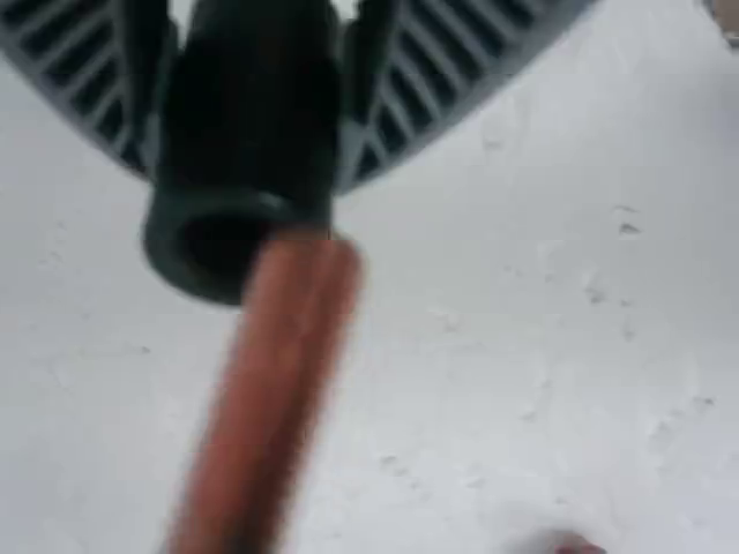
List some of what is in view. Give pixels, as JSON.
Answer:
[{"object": "black sleeve", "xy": [231, 231]}]

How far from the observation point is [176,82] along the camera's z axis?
0.065 metres
